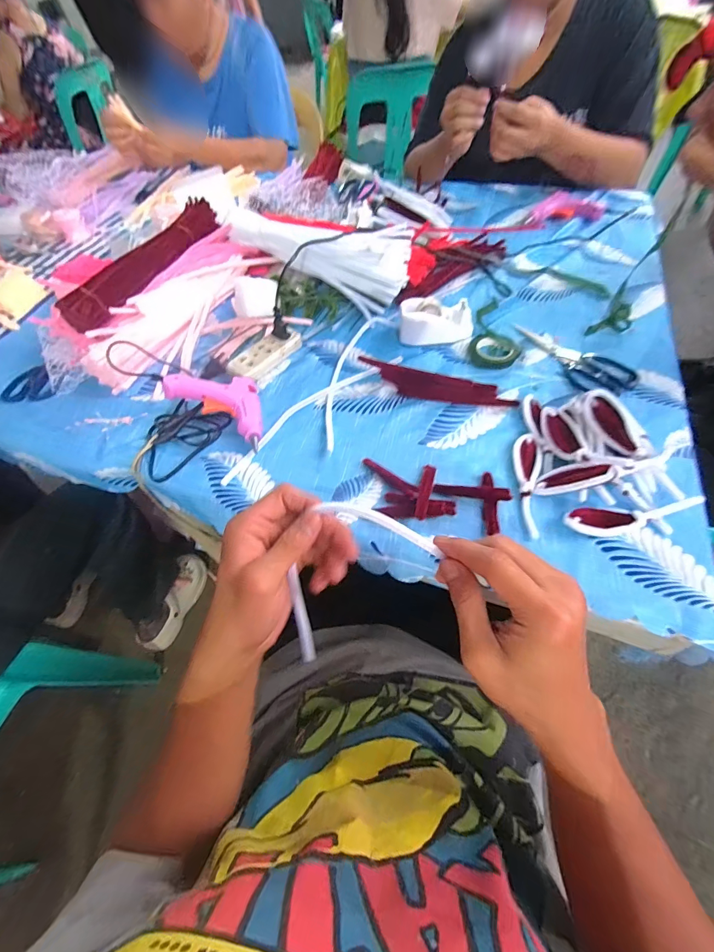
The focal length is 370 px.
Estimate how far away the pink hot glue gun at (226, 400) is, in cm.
46.2
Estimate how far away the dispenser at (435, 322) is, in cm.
53.0
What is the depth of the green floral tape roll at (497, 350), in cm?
50.7
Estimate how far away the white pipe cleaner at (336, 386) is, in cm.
49.9
